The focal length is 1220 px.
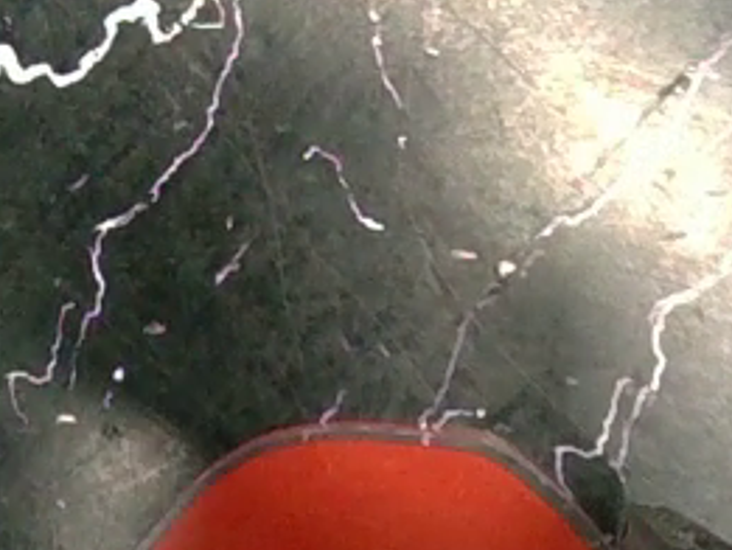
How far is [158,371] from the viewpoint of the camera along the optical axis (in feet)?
0.51

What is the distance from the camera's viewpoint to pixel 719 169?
151mm

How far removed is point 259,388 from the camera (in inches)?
6.09

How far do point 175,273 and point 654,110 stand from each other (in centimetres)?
6.2

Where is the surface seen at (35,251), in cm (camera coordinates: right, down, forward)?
(-4.2, -0.3, 15.3)

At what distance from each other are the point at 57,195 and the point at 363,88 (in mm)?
40

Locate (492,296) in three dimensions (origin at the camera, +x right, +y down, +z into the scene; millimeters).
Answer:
(16, 3, 153)

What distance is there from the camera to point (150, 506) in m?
0.16

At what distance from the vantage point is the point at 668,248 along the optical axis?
0.499 feet

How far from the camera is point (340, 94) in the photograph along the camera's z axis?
0.15m

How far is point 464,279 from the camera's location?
0.15 meters

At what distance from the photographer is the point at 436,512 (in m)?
0.15

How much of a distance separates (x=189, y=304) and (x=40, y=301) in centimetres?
1.9

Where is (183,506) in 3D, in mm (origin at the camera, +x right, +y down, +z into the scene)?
(-24, 30, 157)

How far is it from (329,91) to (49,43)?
0.114 feet

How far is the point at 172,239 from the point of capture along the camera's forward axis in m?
0.15
